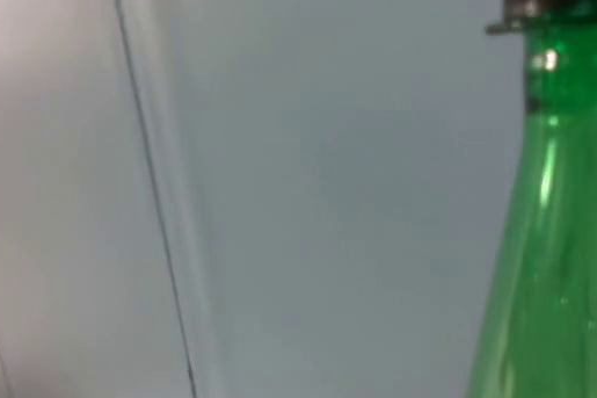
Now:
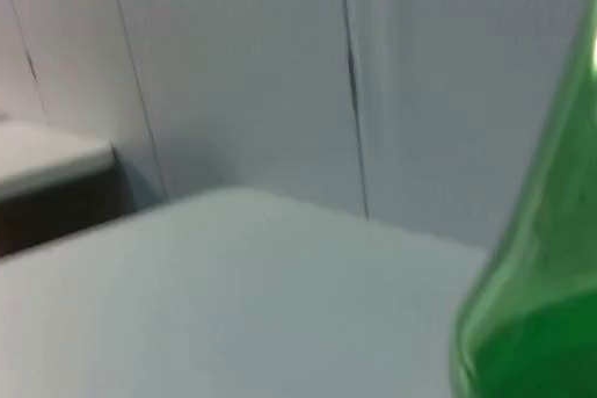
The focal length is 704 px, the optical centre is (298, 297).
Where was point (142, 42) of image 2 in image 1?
[2, 315]
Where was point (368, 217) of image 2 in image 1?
out of view
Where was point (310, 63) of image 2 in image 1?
[159, 370]
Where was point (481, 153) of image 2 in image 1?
out of view
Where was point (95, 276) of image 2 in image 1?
out of view
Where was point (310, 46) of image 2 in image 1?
[159, 359]
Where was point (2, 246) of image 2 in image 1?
out of view
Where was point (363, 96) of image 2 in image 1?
out of view
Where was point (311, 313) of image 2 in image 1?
out of view
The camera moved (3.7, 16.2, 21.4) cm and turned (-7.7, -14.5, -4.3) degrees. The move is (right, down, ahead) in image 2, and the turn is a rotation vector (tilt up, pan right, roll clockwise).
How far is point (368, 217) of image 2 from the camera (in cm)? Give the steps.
Match in image 1: out of view, so can't triangulate
Depth by eye ≈ 59.3 cm
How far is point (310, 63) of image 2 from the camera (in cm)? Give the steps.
Match in image 1: (159, 370)
Lens distortion: small
With the camera's turn undone = (159, 370) rotated by (7.7, 14.5, 4.3) degrees = (338, 271)
Shift in y = 271 − 63 = 208 px
Pixels from centre = 271 − 297 = -26 px
Depth = (focal length × move down − pixels from centre × move ahead) ÷ shift = (704 × 16.2 − (-26) × 21.4) ÷ 208 = (11404.8 − (-556.4)) ÷ 208 = 11961.2 ÷ 208 = 57.5 cm
